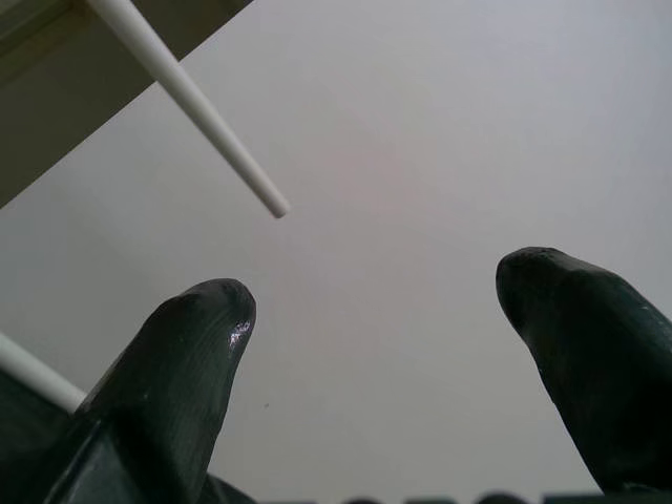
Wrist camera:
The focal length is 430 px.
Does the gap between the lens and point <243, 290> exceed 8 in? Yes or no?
no

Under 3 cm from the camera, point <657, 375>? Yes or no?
no

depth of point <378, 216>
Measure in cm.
51.6 cm

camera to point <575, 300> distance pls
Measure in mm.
76 mm

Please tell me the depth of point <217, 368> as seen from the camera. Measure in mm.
78 mm

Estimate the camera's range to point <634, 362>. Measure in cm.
6.3 cm

